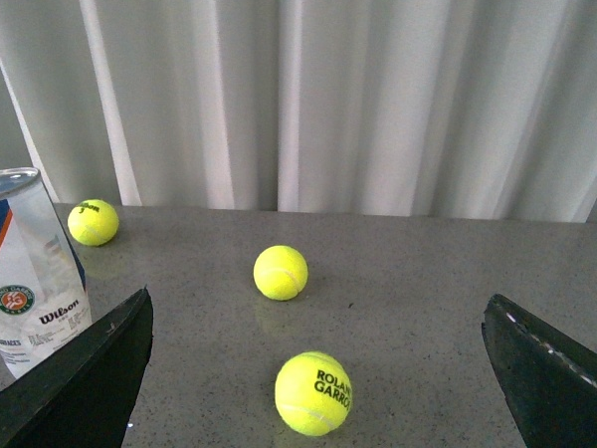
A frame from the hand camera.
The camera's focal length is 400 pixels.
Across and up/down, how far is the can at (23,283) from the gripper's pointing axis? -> 198 millimetres left / 121 millimetres down
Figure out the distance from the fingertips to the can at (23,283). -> 277 millimetres
